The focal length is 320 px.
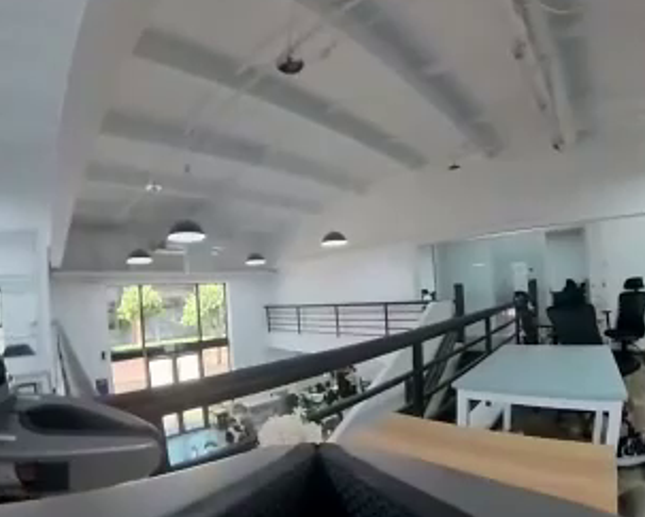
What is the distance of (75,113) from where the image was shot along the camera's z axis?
1240 millimetres

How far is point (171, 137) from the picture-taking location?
4.070 metres

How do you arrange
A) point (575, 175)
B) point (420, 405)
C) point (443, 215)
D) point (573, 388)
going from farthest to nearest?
point (443, 215) → point (575, 175) → point (420, 405) → point (573, 388)

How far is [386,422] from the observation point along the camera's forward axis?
1.112m

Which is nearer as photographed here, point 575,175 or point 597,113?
point 597,113

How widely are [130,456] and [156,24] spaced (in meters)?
3.426

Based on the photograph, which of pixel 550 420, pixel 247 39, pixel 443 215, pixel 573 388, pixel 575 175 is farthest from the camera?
pixel 443 215

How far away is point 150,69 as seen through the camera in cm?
282.7

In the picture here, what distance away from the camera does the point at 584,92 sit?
10.270 feet

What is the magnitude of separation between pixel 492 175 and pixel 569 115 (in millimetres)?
1960

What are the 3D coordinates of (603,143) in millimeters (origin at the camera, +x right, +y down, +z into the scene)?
(4418, -1879, 4037)

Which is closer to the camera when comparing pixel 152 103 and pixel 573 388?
pixel 573 388

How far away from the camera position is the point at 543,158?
475.1 cm

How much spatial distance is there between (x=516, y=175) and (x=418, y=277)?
2.757 m

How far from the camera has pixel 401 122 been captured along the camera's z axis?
14.844 feet

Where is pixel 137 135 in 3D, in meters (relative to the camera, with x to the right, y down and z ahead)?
(-2.403, -1.642, 3.749)

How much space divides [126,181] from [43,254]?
1701mm

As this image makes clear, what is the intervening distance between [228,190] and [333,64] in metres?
3.396

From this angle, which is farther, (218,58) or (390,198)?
(390,198)

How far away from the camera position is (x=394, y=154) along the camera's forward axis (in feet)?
17.318

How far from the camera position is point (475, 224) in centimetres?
560.2

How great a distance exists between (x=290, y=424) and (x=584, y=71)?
4.441 m

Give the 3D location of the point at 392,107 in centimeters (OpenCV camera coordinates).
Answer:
(94.6, -205.0, 412.2)
